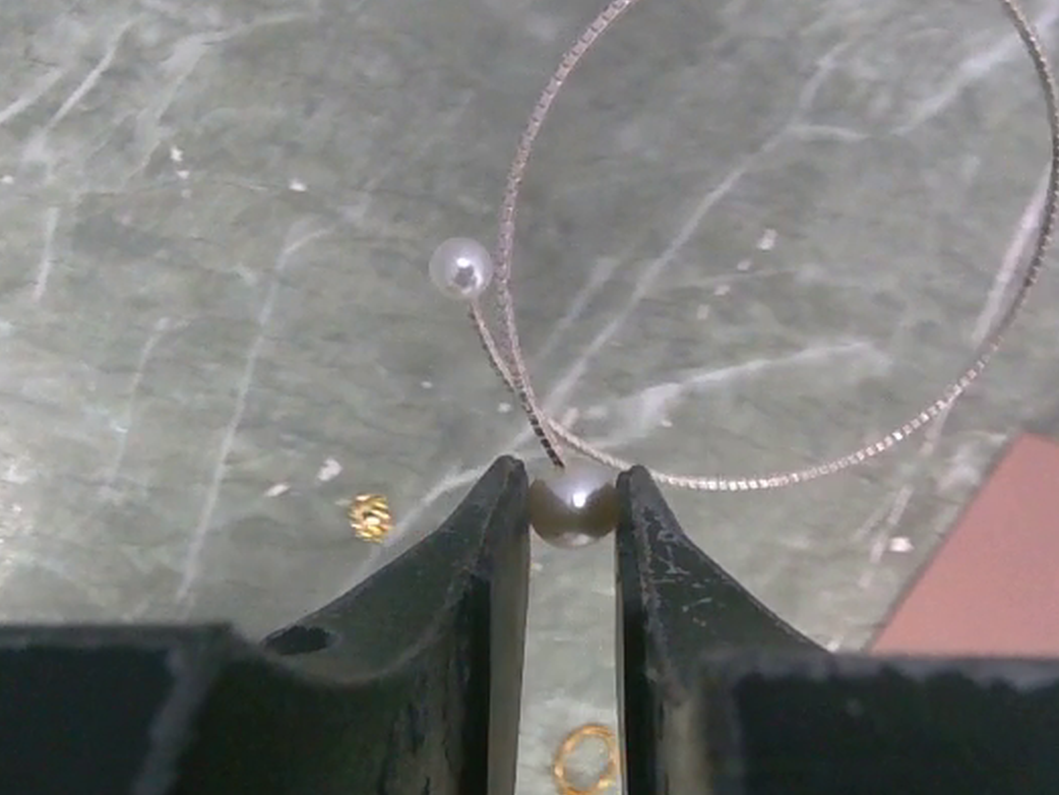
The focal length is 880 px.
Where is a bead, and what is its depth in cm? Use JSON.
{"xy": [570, 499], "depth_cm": 14.1}
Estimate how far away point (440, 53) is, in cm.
22.0
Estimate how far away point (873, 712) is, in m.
0.032
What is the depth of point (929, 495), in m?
0.324
